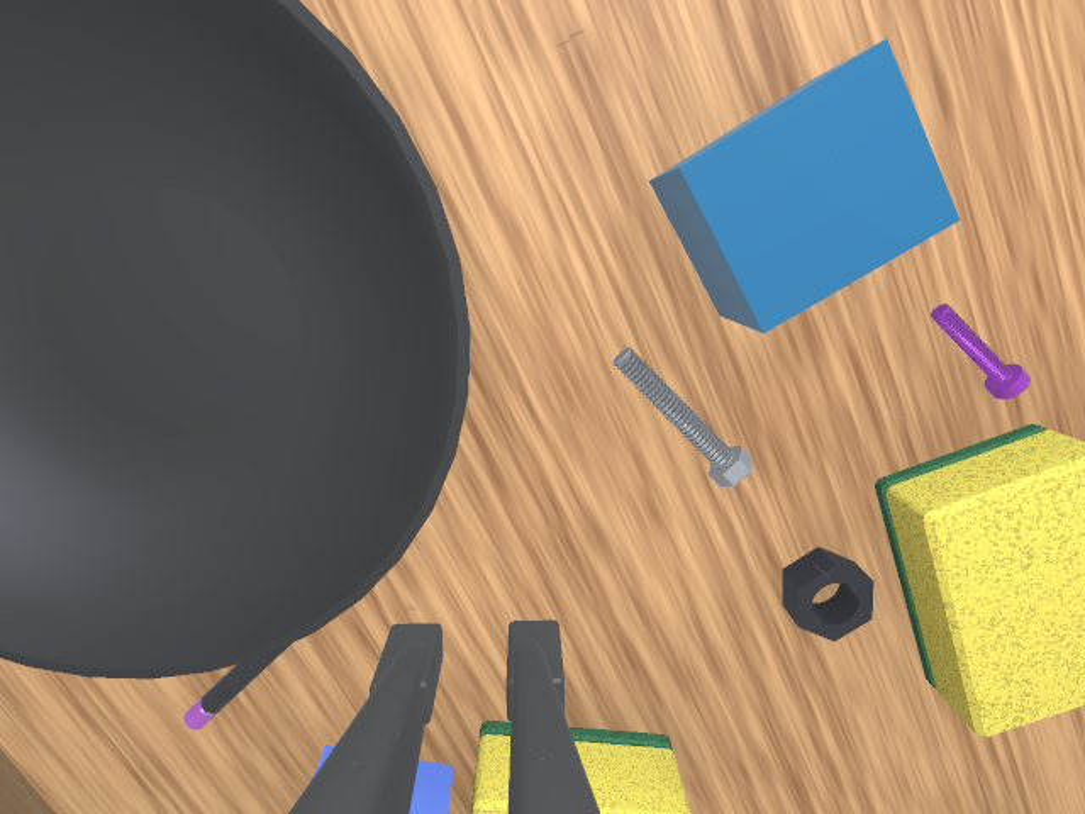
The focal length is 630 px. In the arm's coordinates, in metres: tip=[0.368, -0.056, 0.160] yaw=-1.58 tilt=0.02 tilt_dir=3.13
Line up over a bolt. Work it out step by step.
Bolt: pixel (687, 421)
Where the gripper would land: (498, 454)
Offset right in the image ≈ 0.061 m
Offset up in the image ≈ 0.013 m
Image right, in the arm's axes = (cos(yaw), sin(yaw)) = (cos(-1.58), sin(-1.58)) = (-0.009, -1.000)
Image up, in the arm's axes = (-sin(yaw), cos(yaw)) = (1.000, -0.009)
Move = offset right × image right + offset up × image up = 0.061 × (-0.009, -1.000) + 0.013 × (1.000, -0.009) = (0.012, -0.061) m
Goal = tip + move = (0.368, -0.056) + (0.012, -0.061) = (0.380, -0.117) m
Distance to move = √(0.012² + (-0.061)²) = 0.062 m
Lined up before the move (within 0.02 m)? 0.062 ≥ 0.02, so no
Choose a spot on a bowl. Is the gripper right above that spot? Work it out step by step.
Bowl: pixel (209, 334)
Where the gripper would land: (498, 454)
Offset right in the image ≈ -0.087 m
Offset up in the image ≈ 0.042 m
Image right, in the arm's axes = (cos(yaw), sin(yaw)) = (cos(-1.58), sin(-1.58)) = (-0.009, -1.000)
Image up, in the arm's axes = (-sin(yaw), cos(yaw)) = (1.000, -0.009)
Move = offset right × image right + offset up × image up = -0.087 × (-0.009, -1.000) + 0.042 × (1.000, -0.009) = (0.043, 0.087) m
Goal = tip + move = (0.368, -0.056) + (0.043, 0.087) = (0.411, 0.031) m
Distance to move = √(0.043² + 0.087²) = 0.097 m
Lined up (within 0.02 m)? 0.097 ≥ 0.02, so no
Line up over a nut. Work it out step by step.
Nut: pixel (833, 609)
Where the gripper would land: (498, 454)
Offset right in the image ≈ 0.118 m
Offset up in the image ≈ -0.059 m
Image right, in the arm's axes = (cos(yaw), sin(yaw)) = (cos(-1.58), sin(-1.58)) = (-0.009, -1.000)
Image up, in the arm's axes = (-sin(yaw), cos(yaw)) = (1.000, -0.009)
Move = offset right × image right + offset up × image up = 0.118 × (-0.009, -1.000) + (-0.059) × (1.000, -0.009) = (-0.060, -0.117) m
Goal = tip + move = (0.368, -0.056) + (-0.060, -0.117) = (0.308, -0.173) m
Distance to move = √((-0.060)² + (-0.117)²) = 0.131 m
Lined up before the move (within 0.02 m)? 0.131 ≥ 0.02, so no
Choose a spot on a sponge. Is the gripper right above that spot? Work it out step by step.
Sponge: pixel (995, 574)
Where the gripper would land: (498, 454)
Offset right in the image ≈ 0.153 m
Offset up in the image ≈ -0.032 m
Image right, in the arm's axes = (cos(yaw), sin(yaw)) = (cos(-1.58), sin(-1.58)) = (-0.009, -1.000)
Image up, in the arm's axes = (-sin(yaw), cos(yaw)) = (1.000, -0.009)
Move = offset right × image right + offset up × image up = 0.153 × (-0.009, -1.000) + (-0.032) × (1.000, -0.009) = (-0.033, -0.153) m
Goal = tip + move = (0.368, -0.056) + (-0.033, -0.153) = (0.335, -0.209) m
Distance to move = √((-0.033)² + (-0.153)²) = 0.157 m
Lined up (within 0.02 m)? 0.157 ≥ 0.02, so no
